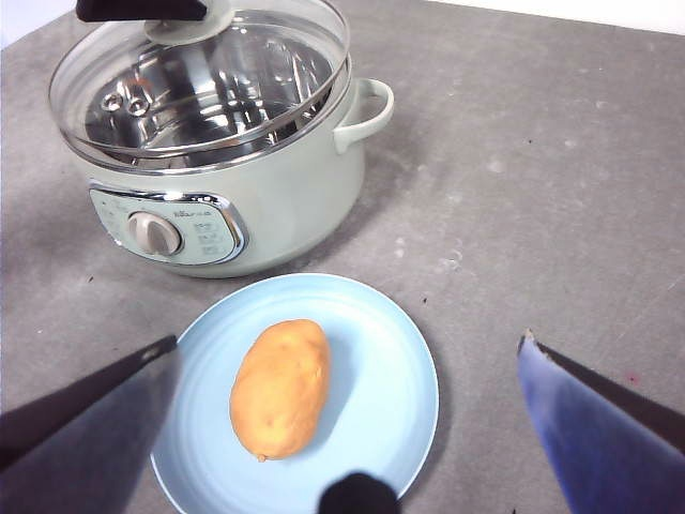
**Distance between end-effector fingertips and the light-blue plate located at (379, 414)?
(a) 8.9 inches
(b) 4.5 inches
(c) 34.6 inches
(d) 17.6 inches**
(a)

**up/down in my cam frame to face the potato
(a) up
(b) down**
(b)

**How far in front of the end effector tip, along its axis, is the potato?
(a) 5.3 inches
(b) 3.3 inches
(c) 2.1 inches
(d) 8.4 inches**
(a)

**For alignment with the potato, would you move the gripper left or right?
(a) right
(b) left**
(b)

